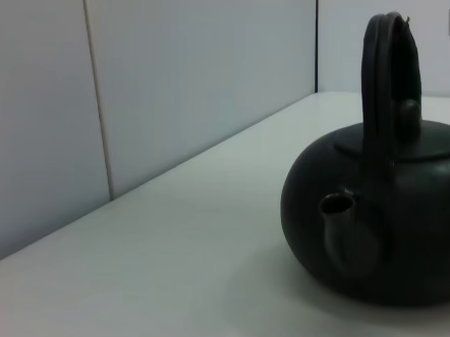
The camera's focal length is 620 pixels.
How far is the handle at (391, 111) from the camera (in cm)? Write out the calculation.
Real span: about 8.1 cm
Edges: (389, 13), (393, 166)
Span in pixels = sqrt((393 - 389)^2 + (166 - 13)^2) = 153 px
Distance from the camera = focal length * real span / span in pixels = 620 * 8.1 / 153 = 32.8 cm
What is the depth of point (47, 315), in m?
0.381
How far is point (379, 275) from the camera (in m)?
0.325
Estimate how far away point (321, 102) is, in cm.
78.3
